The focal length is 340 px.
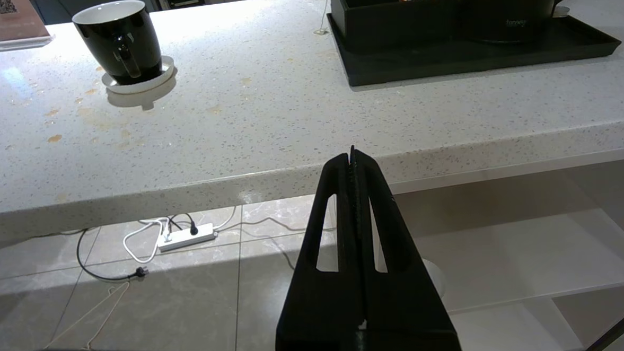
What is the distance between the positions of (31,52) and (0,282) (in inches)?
44.87

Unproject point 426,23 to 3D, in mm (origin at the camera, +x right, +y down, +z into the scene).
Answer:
(165, -218, 487)

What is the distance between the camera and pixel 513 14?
0.453 m

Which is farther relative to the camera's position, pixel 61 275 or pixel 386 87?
pixel 61 275

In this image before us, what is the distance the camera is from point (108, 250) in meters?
1.368

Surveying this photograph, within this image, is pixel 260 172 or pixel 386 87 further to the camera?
pixel 386 87

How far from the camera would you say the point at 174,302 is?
1.175 meters

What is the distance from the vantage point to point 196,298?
1.179 metres

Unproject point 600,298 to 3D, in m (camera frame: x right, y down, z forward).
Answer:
(0.664, 0.282, 0.754)

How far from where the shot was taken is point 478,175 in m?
0.354

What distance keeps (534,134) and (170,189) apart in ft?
1.191

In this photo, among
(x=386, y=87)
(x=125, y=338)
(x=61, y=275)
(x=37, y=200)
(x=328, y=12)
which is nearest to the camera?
(x=37, y=200)

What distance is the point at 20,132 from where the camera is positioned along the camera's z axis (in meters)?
0.435

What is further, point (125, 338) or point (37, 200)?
point (125, 338)

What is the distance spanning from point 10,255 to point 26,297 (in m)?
0.266

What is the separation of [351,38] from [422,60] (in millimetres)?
107

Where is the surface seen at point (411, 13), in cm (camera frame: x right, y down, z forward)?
(14.0, -22.8, 47.6)

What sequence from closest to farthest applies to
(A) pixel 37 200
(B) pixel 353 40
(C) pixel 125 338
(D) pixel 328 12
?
(A) pixel 37 200
(B) pixel 353 40
(D) pixel 328 12
(C) pixel 125 338

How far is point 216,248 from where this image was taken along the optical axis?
4.343 feet

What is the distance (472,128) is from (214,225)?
1216 mm

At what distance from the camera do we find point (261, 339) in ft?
3.460

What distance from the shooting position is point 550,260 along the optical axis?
66.3 cm

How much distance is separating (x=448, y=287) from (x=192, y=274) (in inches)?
36.65
